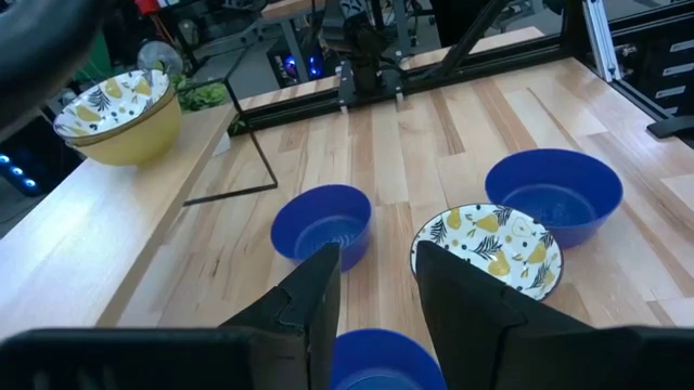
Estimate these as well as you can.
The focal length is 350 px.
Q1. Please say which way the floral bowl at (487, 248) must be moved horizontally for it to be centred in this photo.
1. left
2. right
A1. 1. left

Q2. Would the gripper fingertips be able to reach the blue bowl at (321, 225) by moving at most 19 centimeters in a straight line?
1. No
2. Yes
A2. 1. No

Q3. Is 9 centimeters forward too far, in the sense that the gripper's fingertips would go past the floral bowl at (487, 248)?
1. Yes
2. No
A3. 2. No

